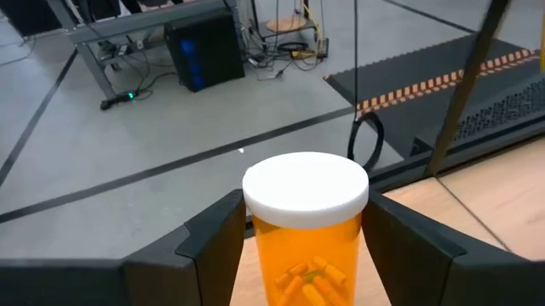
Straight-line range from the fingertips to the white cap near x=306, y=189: 2 centimetres.
